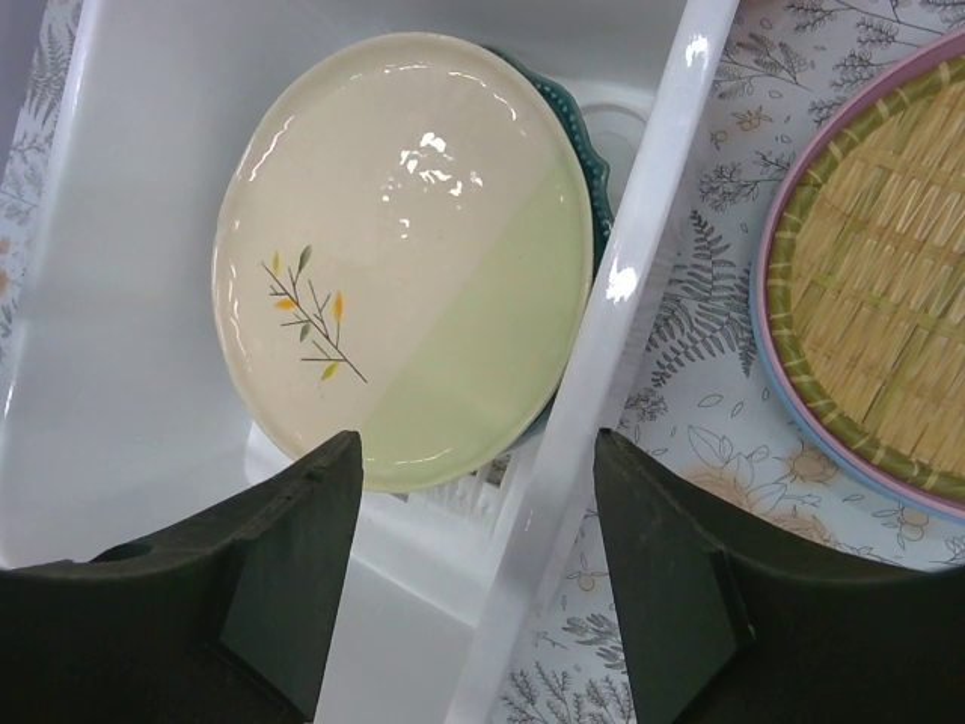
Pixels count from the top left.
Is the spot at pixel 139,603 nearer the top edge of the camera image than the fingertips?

No.

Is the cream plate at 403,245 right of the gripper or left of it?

Going by the photo, left.

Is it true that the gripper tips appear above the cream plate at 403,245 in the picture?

No.

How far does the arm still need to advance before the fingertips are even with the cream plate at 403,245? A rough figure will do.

Roughly 5 in ahead of the tips.

